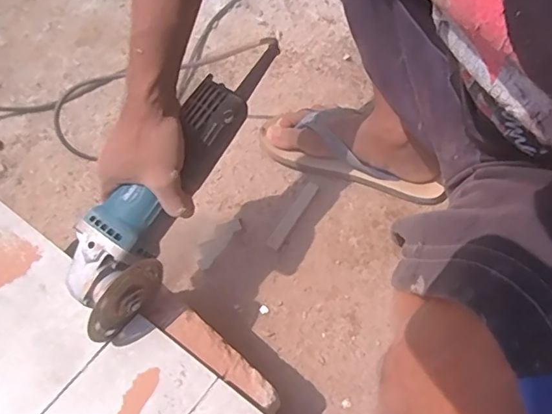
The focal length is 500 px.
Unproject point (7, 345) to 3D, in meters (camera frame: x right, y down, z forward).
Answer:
(-0.250, 0.130, 0.470)

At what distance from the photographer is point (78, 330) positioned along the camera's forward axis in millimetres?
478

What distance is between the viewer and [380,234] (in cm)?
63.7

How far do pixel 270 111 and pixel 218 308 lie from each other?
310mm

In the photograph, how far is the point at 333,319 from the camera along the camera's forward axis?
23.08 inches

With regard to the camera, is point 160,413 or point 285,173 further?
point 285,173

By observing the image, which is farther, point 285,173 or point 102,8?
point 102,8

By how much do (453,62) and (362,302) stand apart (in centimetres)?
30.4

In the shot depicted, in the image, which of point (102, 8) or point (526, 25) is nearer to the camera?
point (526, 25)

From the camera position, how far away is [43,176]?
70.3 centimetres

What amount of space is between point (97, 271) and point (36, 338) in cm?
9.8

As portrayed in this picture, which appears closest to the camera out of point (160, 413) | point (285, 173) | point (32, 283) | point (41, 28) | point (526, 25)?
point (526, 25)

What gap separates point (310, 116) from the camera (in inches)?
26.74

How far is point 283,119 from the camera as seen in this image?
2.278ft

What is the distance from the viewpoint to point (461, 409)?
0.483 feet

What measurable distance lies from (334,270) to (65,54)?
0.561 m

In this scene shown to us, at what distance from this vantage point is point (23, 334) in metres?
0.476

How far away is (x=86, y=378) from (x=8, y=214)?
204 mm

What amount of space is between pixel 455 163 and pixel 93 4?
711 mm

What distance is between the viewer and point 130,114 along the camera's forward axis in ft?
1.399

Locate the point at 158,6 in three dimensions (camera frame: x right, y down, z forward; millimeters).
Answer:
(-92, -158, 400)

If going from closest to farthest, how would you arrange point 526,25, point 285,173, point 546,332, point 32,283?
1. point 546,332
2. point 526,25
3. point 32,283
4. point 285,173

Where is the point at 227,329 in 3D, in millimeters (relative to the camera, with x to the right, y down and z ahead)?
(-57, 144, 584)
